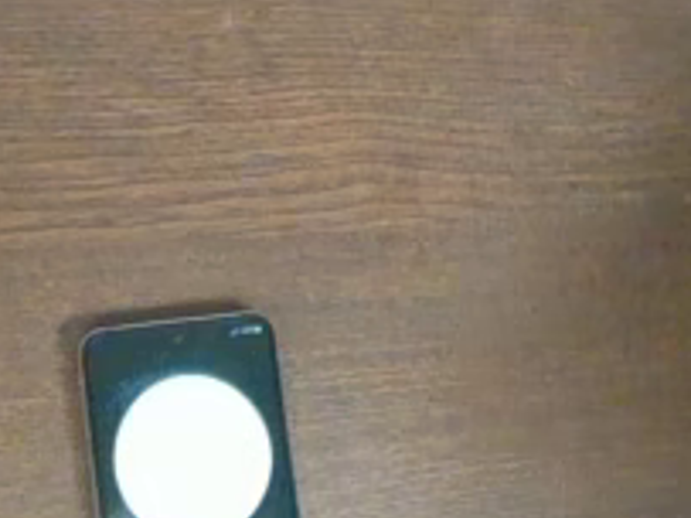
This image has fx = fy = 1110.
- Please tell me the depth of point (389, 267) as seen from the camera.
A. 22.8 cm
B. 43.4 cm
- B. 43.4 cm
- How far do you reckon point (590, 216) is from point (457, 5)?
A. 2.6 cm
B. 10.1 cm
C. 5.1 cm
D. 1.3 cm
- B. 10.1 cm
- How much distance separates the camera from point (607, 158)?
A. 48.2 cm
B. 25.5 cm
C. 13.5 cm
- A. 48.2 cm
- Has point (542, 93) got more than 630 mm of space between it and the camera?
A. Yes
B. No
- B. No
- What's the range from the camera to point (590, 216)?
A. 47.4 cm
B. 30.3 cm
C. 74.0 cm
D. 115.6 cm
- A. 47.4 cm
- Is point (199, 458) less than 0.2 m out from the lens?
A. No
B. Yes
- A. No
